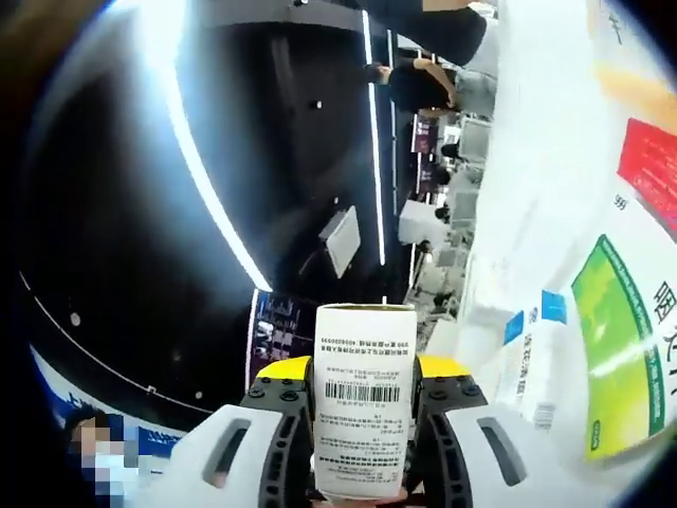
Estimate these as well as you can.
Tell me if point (x=470, y=310) is beyond 500 millimeters from the camera. no
For the log: distance between point (x=346, y=352) and point (x=442, y=372) (mm)? Roughly is fine. Number only. 44
distance from camera to point (x=502, y=377) (mm)? Roughly is fine. Number only. 164
Distance of point (x=346, y=352) from the lens (mm)? Roughly is fine. Number only. 96
Measure how far point (x=470, y=310) and point (x=382, y=387) are from each other. Measure in mm. Roughly is fine. Number only. 252
So how far away from us is point (x=280, y=403) in this picture (mm)? Roughly is fine. Number only. 64
Point (x=382, y=387) is how far from the camera (mm)? Roughly is fine. Number only. 89
